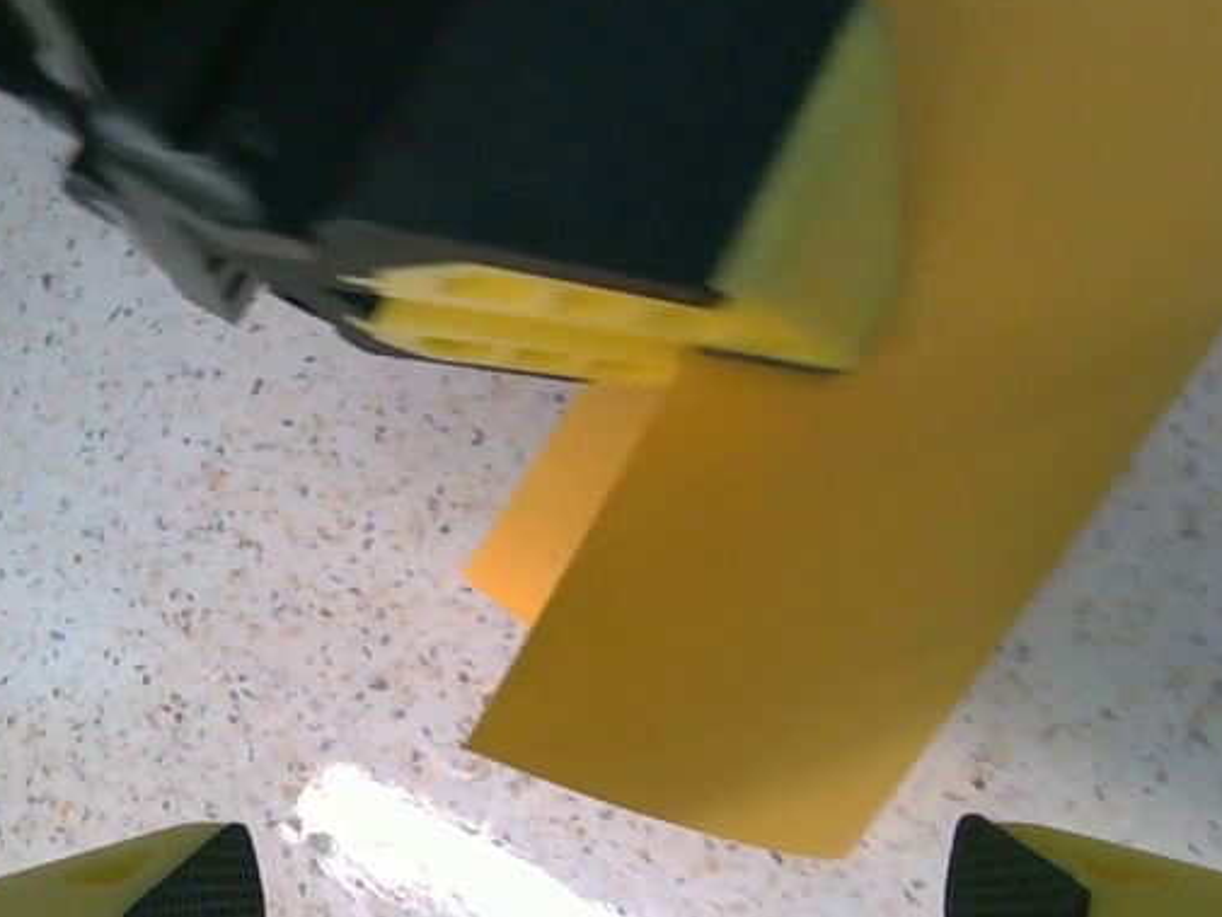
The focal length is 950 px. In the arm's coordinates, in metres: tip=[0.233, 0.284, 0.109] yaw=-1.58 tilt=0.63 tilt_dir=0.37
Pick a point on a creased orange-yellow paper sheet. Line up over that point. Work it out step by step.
Creased orange-yellow paper sheet: at (698, 654)
Spot straight below the gripper: (736, 752)
Gap right in the image ~ 0.002 m
Gap up in the image ~ 0.020 m
Image right, in the arm's axes = (cos(yaw), sin(yaw)) = (cos(-1.58), sin(-1.58)) = (-0.009, -1.000)
Image up, in the arm's axes = (-sin(yaw), cos(yaw)) = (1.000, -0.009)
Move = gap right * image right + gap up * image up = 0.002 * (-0.009, -1.000) + 0.020 * (1.000, -0.009) = (0.020, -0.002) m
Goal = tip + move = (0.233, 0.284) + (0.020, -0.002) = (0.253, 0.282) m
Length of the move = sqrt(0.020**2 + (-0.002)**2) = 0.02010 m
Lined up to begin with (within 0.02 m)? 0.02010 >= 0.02, so no
